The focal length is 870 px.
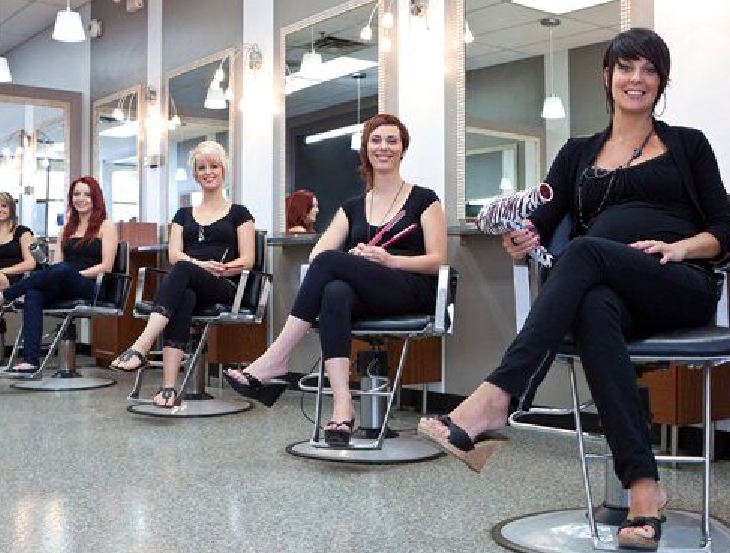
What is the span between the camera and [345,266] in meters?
2.79

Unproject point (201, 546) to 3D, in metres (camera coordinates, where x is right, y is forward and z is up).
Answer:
(-0.35, 1.85, -0.58)

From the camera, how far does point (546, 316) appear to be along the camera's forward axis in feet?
5.71

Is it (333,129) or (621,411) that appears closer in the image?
(621,411)

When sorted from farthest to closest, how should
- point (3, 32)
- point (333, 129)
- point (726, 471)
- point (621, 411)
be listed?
1. point (3, 32)
2. point (333, 129)
3. point (726, 471)
4. point (621, 411)

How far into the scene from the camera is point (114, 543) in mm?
1865

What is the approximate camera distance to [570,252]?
1.79 metres

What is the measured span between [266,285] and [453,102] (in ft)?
3.90

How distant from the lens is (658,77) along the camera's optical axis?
2.01 m

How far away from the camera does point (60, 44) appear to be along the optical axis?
7.70 metres

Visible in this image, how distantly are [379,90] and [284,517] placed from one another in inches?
108

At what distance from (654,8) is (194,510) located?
2.37 m

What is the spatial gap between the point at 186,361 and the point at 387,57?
1888 mm

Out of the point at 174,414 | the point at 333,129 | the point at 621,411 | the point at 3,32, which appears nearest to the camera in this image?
the point at 621,411

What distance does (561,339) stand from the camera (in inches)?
69.4

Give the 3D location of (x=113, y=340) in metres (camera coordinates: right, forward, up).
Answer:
(-1.69, 5.81, -0.43)

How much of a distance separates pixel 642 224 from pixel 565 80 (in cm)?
172

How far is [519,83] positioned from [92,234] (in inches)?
105

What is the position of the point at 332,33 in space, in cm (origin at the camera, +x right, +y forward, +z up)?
(-18, 467, 129)

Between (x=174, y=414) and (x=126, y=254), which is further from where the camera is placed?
(x=126, y=254)

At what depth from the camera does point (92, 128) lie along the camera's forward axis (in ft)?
23.6

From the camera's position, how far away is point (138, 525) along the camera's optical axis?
2.02 m
